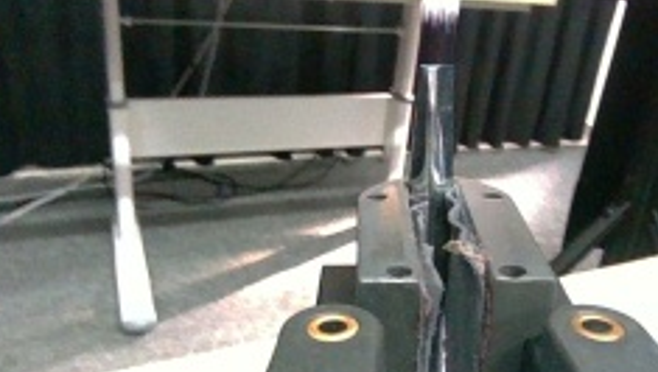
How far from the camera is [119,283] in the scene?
4.494 feet

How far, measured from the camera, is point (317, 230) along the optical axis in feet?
5.738

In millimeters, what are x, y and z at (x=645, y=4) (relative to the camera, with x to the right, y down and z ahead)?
(657, -377, 1227)

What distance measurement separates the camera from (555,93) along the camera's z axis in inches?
98.84

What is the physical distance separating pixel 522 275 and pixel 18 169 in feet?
6.742

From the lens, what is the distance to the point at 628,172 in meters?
1.403

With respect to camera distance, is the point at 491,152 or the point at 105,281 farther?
the point at 491,152

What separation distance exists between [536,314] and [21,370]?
4.224 feet

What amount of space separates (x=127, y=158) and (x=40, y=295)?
0.366m

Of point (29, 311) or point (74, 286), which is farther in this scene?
point (74, 286)

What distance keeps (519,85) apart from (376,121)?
1.002 m

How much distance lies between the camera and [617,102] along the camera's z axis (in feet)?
4.347

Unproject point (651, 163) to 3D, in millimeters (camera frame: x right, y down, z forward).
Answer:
(741, -52, 1346)

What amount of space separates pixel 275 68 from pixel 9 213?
828mm

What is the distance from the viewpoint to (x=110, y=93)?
144.2cm

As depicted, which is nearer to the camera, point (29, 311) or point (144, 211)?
point (29, 311)

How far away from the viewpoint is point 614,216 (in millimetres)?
1390

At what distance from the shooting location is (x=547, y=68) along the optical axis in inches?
96.23

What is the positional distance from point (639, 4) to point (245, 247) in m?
1.097

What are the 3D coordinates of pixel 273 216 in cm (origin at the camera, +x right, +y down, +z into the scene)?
(-16.0, 9.2, 180.9)

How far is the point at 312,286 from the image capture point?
4.891 feet

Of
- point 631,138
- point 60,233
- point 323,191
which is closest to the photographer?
point 631,138

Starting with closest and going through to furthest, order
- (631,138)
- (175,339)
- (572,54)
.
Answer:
(175,339), (631,138), (572,54)
